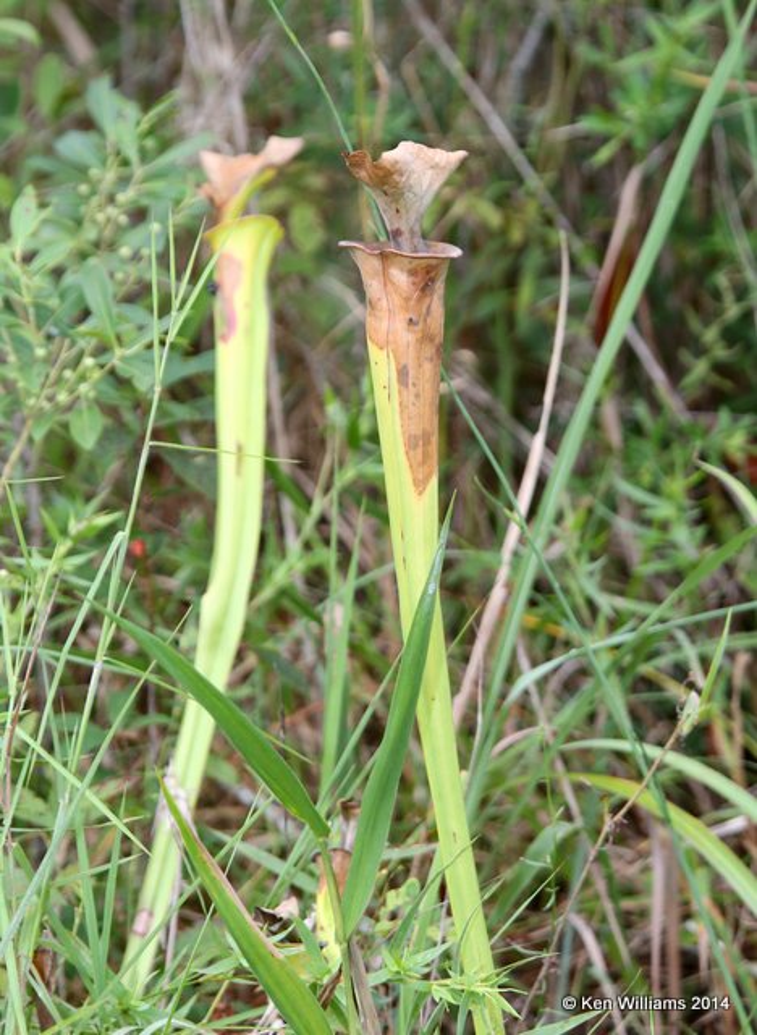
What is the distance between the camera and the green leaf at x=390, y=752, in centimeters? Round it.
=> 105
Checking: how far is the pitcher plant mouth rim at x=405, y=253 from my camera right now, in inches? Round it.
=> 44
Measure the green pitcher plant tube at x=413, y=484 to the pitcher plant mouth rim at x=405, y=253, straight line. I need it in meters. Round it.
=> 0.14
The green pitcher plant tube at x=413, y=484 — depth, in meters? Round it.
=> 1.15
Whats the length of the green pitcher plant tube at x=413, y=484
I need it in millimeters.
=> 523
